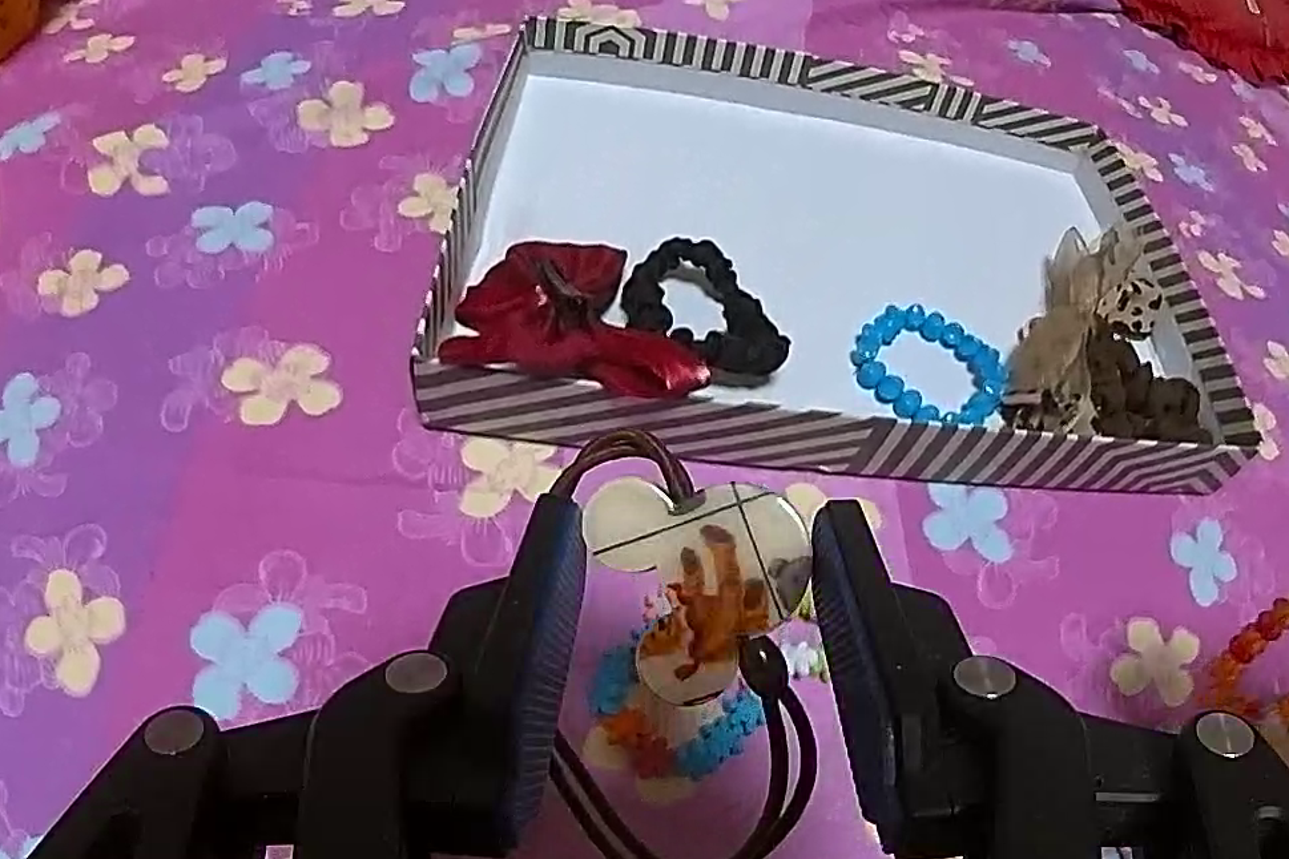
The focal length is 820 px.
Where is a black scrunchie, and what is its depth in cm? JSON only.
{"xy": [745, 345], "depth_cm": 28.6}
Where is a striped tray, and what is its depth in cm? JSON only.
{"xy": [456, 399], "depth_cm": 24.8}
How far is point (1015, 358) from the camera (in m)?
0.317
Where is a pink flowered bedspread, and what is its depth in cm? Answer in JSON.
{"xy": [146, 471], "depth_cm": 22.8}
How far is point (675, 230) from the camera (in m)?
0.346
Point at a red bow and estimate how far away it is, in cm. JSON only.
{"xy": [539, 303], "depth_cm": 26.5}
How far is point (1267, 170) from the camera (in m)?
0.544
